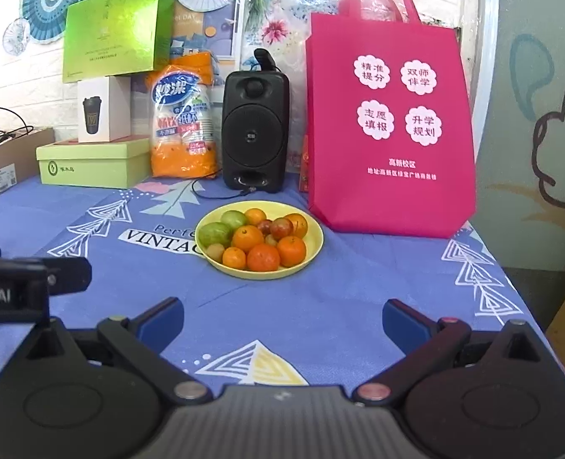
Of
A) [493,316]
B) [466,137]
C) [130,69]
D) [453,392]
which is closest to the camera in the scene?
[453,392]

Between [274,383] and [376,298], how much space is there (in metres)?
0.176

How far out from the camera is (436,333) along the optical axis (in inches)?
3.16

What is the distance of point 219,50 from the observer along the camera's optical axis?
604 mm

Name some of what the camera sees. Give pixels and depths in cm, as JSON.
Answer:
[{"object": "heaped fruits", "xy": [257, 240], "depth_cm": 41.0}, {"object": "shallow yellow plate", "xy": [312, 253], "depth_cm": 42.4}]

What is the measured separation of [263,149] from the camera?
56.9cm

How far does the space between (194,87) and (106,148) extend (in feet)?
0.740

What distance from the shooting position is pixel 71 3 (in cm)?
52.6

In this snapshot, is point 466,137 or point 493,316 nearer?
point 493,316

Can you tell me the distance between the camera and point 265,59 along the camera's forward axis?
54.9 centimetres

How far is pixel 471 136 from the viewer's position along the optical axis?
476mm

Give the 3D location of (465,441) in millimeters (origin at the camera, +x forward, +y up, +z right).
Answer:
(38, -37, 32)

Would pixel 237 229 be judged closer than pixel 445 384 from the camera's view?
No

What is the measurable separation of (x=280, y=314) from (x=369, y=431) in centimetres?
29.1

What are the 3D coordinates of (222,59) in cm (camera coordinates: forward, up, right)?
(61.3, 37.7, -13.3)

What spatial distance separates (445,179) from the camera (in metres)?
0.488

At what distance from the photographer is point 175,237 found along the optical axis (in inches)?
18.07

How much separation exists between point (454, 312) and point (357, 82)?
40.3 cm
